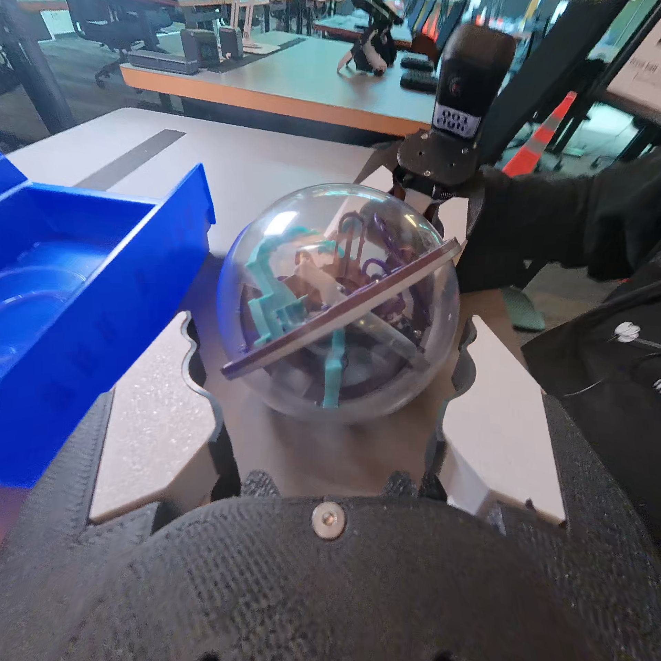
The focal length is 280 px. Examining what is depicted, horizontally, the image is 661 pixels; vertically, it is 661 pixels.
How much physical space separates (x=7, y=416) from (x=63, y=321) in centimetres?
4.8

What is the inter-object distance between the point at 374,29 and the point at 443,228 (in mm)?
961

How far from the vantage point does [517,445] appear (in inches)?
2.66

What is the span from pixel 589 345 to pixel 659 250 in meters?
0.113

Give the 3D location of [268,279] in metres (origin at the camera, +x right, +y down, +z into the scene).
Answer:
(-0.029, -0.023, 0.128)

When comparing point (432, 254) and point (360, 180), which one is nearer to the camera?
point (432, 254)

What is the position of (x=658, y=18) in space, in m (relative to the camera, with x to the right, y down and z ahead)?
(0.565, -0.538, 0.478)

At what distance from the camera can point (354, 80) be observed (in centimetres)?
78.3

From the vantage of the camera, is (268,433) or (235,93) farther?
(235,93)

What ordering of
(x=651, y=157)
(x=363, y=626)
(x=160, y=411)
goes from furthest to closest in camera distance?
(x=651, y=157) > (x=160, y=411) > (x=363, y=626)

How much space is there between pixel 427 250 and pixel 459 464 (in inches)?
4.09

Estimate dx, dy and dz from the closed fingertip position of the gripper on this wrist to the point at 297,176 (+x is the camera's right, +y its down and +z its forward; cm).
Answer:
(-6.0, -26.5, 34.9)

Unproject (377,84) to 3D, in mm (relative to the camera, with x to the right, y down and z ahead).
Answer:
(133, -699, 787)

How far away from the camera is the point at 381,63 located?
859mm

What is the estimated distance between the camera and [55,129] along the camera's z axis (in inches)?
67.85

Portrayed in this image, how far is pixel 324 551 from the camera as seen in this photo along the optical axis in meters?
0.046

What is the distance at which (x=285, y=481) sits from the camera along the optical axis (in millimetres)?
196

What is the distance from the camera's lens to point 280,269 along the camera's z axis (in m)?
0.129

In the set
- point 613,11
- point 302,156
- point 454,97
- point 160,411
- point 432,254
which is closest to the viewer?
point 160,411

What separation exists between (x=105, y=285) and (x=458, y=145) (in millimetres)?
308

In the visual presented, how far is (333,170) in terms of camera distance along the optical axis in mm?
535

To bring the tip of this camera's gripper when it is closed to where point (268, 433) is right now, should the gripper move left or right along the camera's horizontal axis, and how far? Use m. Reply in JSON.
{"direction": "left", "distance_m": 0.049}

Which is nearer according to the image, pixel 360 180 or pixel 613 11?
pixel 360 180

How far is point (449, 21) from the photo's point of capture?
7.578 ft

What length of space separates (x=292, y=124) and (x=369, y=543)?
79.2cm

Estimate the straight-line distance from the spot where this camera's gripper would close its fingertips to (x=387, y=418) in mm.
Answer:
129

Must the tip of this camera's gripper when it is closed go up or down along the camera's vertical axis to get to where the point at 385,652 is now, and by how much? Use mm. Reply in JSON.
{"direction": "down", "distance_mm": 58}
